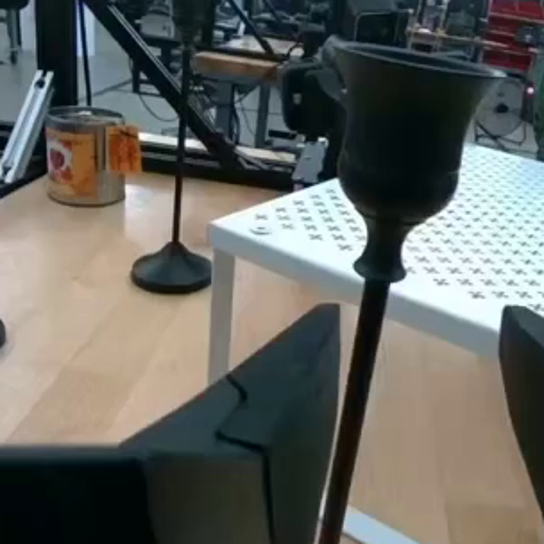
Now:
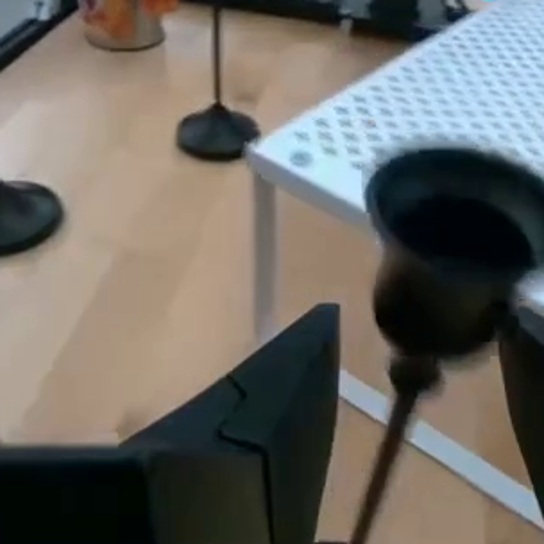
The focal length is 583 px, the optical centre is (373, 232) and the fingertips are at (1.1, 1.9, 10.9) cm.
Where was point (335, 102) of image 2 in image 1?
[293, 198]
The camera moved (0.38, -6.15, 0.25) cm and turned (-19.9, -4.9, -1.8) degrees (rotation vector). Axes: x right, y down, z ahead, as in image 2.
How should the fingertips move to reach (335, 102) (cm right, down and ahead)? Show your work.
Match in image 1: (293, 198)
Lens distortion: small
Without the rotation = (293, 198) rotated by (19.9, 4.9, 1.8) degrees = (344, -19)
Disparity in y = -19 - 102 = -121 px
Pixels from centre = -19 - 232 = -251 px
Depth = (focal length × move down - pixels from centre × move ahead) / disparity = (583 × (-6.15) - (-251) × 0.25) / (-121) = (-3585.45 - (-62.75)) / (-121) = -3522.7 / (-121) = 29.1 cm
Right of the camera = (x - centre x) × depth / focal length = (335 - 373) × 29.1 / 583 = -1.9 cm
Down from the camera = (y - centre y) × depth / focal length = (102 - 232) × 29.1 / 583 = -6.5 cm
Offset = (right, down, depth) - fingertips = (-1.9, -6.5, 29.1) - (1.1, 1.9, 10.9) = (-3.0, -8.4, 18.2) cm
Between the fingers? no
